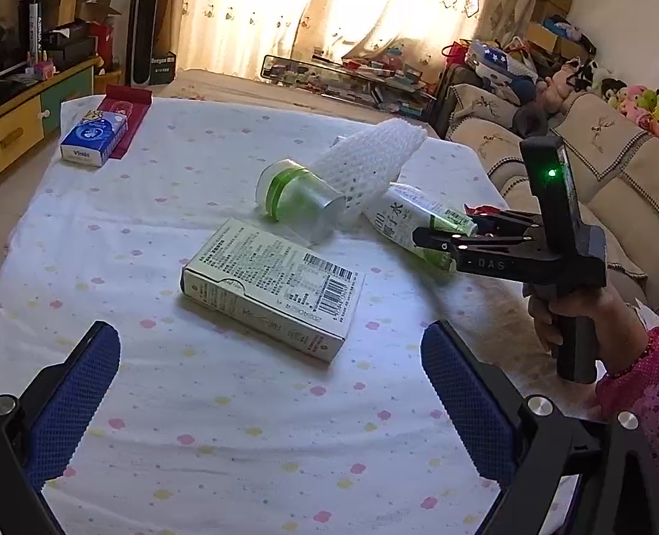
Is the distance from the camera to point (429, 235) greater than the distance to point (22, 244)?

Yes.

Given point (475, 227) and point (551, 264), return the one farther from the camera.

Point (475, 227).

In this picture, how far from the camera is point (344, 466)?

~8.0 inches.

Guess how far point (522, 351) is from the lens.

~12.4 inches.

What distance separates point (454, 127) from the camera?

~82.2 inches.

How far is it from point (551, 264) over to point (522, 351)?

~4.6 inches.

